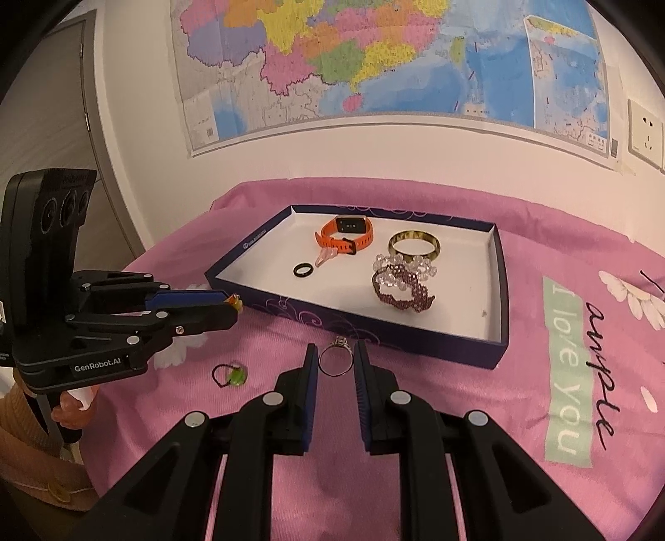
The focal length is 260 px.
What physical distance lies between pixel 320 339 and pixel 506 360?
15.7 centimetres

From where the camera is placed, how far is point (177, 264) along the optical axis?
36.2cm

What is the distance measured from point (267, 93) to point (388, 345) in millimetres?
488

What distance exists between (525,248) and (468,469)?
0.295 meters

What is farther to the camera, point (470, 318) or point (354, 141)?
point (354, 141)

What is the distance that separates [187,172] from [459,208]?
748mm

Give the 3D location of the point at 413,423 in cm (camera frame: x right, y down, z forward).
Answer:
(2.3, 4.0, 6.5)

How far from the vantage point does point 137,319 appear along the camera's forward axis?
4.16 inches

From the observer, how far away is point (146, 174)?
30.66 inches

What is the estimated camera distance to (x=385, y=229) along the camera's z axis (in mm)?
325

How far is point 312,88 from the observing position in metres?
0.337

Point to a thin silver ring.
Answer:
(336, 362)

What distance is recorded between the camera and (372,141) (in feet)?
1.186

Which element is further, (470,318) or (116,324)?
(470,318)

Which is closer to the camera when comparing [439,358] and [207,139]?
[439,358]

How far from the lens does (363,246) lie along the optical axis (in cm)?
30.3

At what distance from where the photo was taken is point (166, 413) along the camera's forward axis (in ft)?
0.537

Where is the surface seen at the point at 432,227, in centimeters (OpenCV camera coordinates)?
(12.4, -7.7, 30.1)
